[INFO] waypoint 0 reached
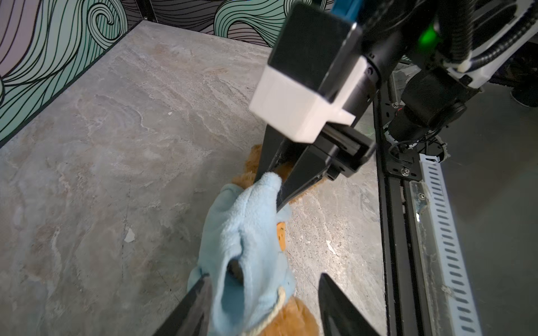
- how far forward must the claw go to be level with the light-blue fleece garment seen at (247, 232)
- 3.5 cm.
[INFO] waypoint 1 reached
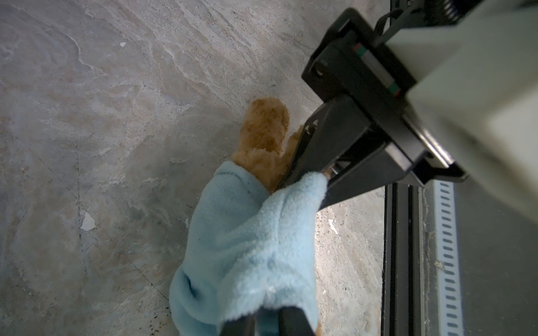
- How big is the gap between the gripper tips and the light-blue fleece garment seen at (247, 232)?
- 2.5 cm.
